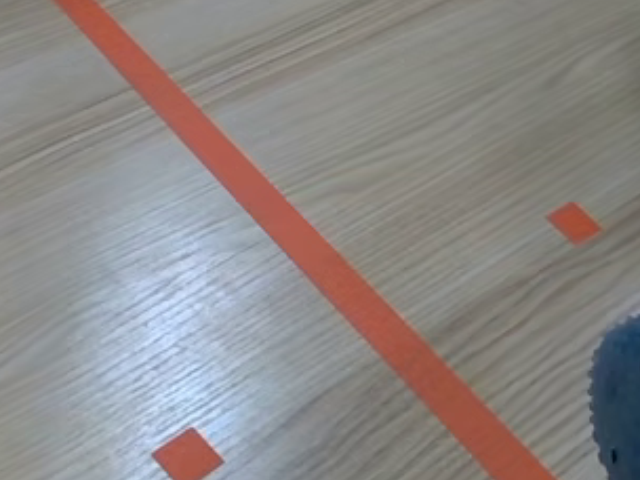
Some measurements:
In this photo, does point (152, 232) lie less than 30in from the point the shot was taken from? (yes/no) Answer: yes
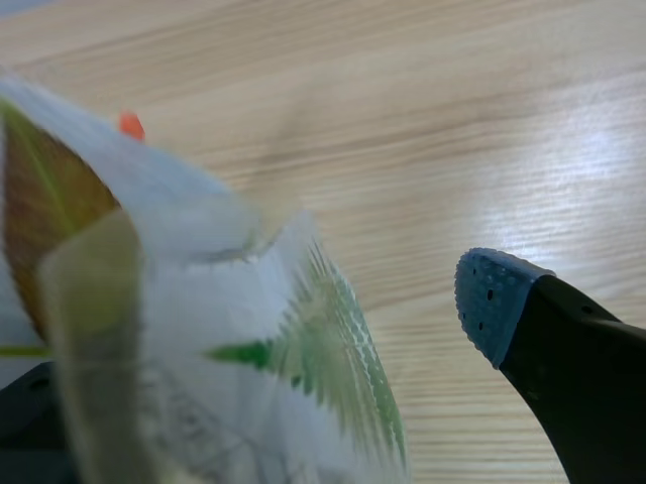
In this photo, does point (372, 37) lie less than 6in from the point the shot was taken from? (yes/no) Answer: no
